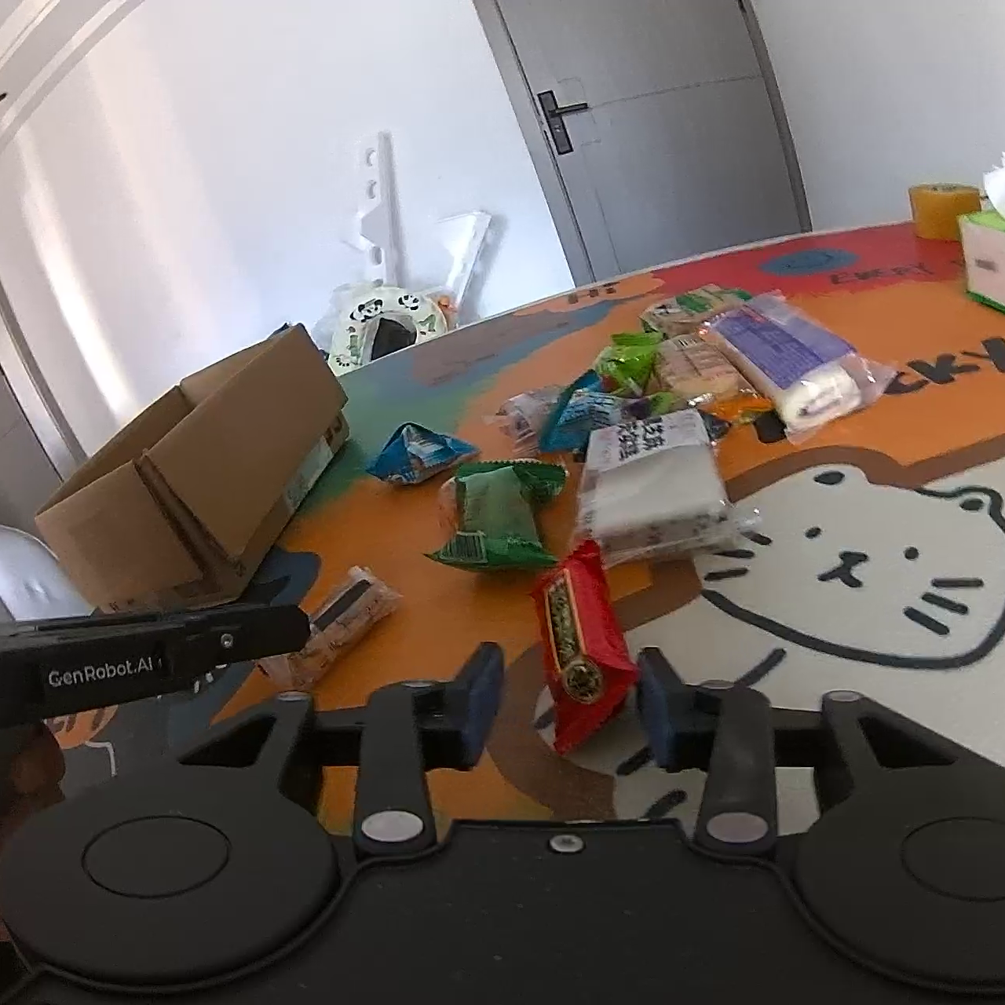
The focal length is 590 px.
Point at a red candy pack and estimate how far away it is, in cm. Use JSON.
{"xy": [590, 671], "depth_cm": 12.8}
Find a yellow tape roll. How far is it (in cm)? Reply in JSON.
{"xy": [940, 207], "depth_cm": 43.6}
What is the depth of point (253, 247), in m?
1.83
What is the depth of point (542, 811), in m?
0.15
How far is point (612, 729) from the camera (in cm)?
16.8
